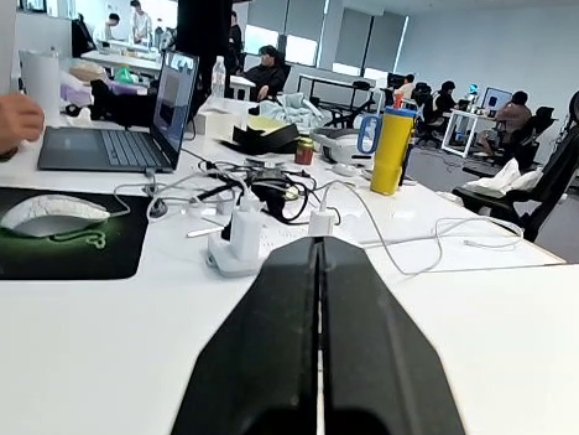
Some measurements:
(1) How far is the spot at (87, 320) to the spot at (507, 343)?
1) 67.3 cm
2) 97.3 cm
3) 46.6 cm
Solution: 3
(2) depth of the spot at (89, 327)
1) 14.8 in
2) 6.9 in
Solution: 1
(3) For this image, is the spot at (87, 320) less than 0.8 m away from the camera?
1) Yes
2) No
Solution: 1
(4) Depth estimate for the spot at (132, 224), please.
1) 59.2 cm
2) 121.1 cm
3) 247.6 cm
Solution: 1
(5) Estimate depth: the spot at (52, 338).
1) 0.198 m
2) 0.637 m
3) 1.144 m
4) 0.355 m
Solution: 4
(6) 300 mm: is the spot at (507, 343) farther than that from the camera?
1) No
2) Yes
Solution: 2
